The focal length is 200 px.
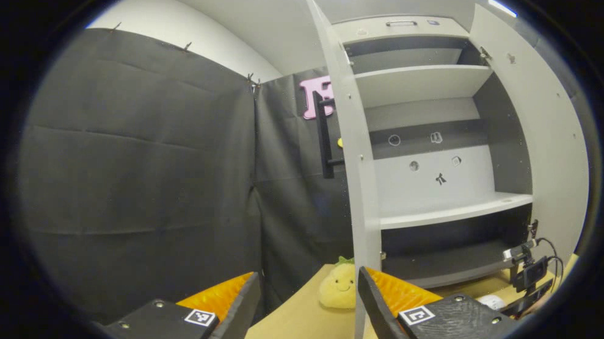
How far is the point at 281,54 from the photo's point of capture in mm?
2171

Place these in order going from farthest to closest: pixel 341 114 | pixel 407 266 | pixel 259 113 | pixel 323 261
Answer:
pixel 259 113 → pixel 323 261 → pixel 407 266 → pixel 341 114

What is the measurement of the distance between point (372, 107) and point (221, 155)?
30.81 inches

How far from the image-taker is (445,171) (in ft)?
1.763

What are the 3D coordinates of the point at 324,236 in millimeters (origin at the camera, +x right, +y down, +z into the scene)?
(113, 380, 922)

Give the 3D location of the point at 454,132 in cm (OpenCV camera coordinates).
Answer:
(53.8, -15.4, 52.4)

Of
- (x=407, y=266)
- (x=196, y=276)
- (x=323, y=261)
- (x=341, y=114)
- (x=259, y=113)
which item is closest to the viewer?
(x=341, y=114)

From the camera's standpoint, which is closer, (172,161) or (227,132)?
(172,161)

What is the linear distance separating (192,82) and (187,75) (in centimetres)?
5.7

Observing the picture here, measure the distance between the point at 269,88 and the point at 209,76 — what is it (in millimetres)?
413

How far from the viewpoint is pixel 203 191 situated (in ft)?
2.759

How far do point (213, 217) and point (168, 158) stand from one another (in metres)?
0.383

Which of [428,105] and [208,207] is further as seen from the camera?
[208,207]

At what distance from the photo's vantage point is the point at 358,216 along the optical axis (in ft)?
0.697

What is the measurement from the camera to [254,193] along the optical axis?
1.119m

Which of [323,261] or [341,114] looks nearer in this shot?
[341,114]

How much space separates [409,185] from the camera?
0.601 meters

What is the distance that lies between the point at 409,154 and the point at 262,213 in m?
0.854

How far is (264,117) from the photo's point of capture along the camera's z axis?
1169 millimetres

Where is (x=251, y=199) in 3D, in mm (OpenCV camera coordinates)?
(-289, 193, 1086)

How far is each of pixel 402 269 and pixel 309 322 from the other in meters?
0.349

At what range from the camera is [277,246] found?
3.391 ft

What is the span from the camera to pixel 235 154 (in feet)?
3.460
